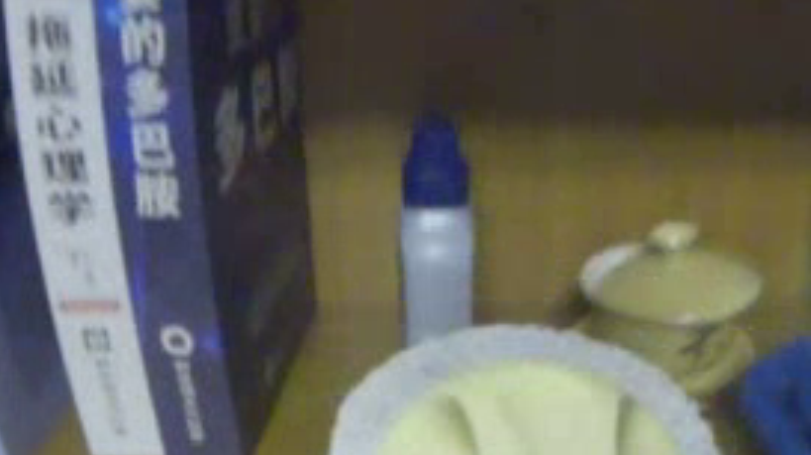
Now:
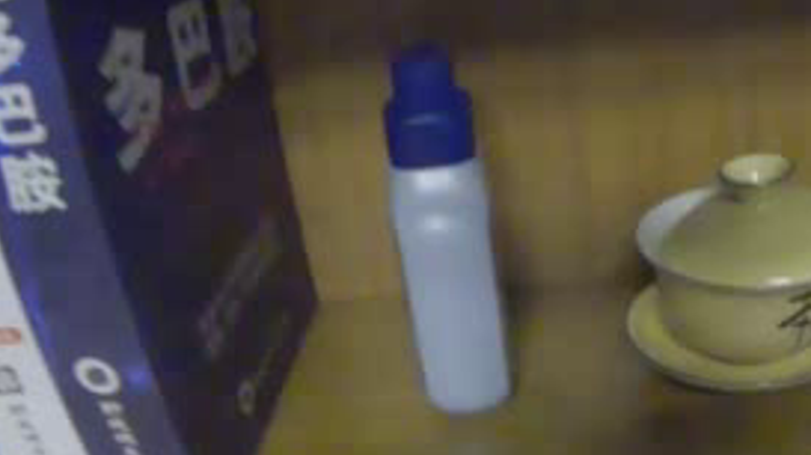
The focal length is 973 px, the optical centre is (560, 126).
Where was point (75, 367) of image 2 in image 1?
[161, 333]
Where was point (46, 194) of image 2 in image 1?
[166, 205]
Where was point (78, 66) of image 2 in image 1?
[203, 115]
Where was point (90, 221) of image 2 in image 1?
[195, 228]
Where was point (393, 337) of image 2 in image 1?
[387, 335]
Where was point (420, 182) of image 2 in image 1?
[424, 219]
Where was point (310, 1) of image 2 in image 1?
[334, 63]
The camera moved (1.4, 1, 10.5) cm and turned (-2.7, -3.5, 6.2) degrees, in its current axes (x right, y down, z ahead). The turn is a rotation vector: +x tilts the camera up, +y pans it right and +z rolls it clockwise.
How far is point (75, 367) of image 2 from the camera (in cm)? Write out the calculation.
In image 1: (161, 333)
Lens distortion: too large to triangulate
Depth ≈ 23.1 cm
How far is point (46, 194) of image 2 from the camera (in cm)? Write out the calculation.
In image 1: (166, 205)
Lens distortion: too large to triangulate
Depth ≈ 21.4 cm
